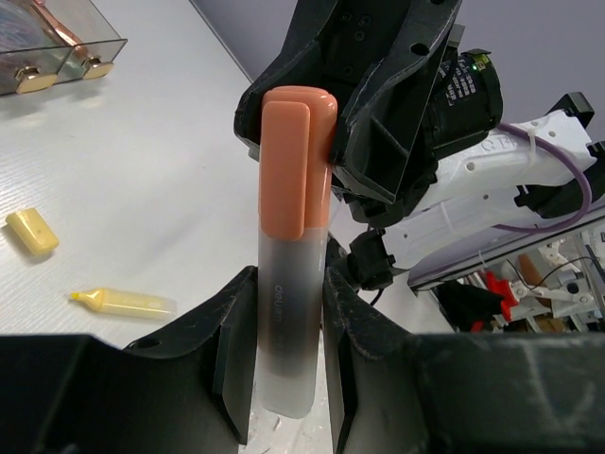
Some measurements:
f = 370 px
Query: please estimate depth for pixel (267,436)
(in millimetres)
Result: 431
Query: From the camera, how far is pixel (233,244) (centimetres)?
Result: 52.4
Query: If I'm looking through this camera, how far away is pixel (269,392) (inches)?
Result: 5.6
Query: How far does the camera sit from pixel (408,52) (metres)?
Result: 0.158
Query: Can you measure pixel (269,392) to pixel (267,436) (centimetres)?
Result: 33.9
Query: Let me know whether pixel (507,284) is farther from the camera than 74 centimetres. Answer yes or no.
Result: yes
